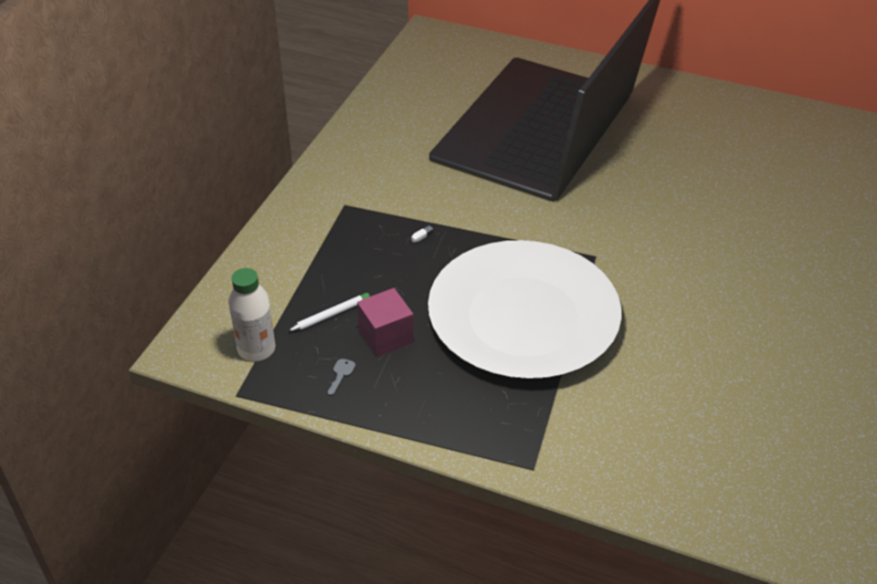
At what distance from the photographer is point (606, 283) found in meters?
1.365

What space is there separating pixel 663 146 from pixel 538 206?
0.243m

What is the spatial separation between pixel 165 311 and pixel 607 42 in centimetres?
90.7

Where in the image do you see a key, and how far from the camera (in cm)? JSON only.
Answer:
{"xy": [341, 372], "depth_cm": 128.0}

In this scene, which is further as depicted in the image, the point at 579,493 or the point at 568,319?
the point at 568,319

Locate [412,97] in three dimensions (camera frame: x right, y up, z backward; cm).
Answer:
(-4.1, 30.9, -169.9)

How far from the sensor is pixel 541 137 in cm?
160.4

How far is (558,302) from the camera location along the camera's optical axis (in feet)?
4.480

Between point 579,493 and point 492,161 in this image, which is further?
point 492,161

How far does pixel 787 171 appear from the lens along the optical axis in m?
1.571

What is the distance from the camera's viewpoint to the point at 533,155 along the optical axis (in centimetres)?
157.3

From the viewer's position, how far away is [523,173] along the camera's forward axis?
1541 mm

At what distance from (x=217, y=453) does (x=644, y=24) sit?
131.3 centimetres

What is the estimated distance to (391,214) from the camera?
1491 millimetres

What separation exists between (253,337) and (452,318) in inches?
9.71

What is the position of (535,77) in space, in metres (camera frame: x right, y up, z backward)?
(0.156, 0.345, -1.720)

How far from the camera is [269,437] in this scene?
7.870ft

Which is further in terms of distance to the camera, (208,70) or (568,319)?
(208,70)

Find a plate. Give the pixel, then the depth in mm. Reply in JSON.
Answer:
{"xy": [524, 308], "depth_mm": 1357}
